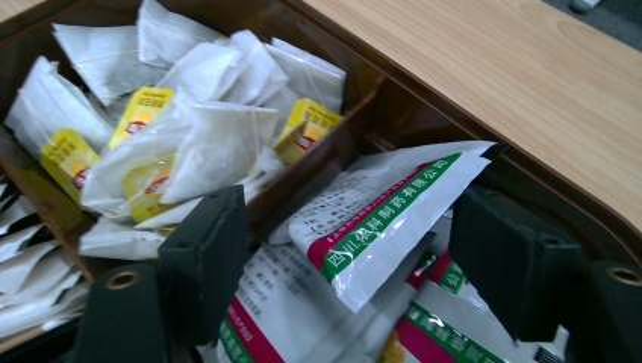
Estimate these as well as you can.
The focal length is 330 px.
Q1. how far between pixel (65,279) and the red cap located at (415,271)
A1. Not in the image

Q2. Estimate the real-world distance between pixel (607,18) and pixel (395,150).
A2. 1.496 m

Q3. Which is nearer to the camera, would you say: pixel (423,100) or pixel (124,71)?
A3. Pixel (423,100)

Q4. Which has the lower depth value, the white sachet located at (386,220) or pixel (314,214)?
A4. The white sachet located at (386,220)

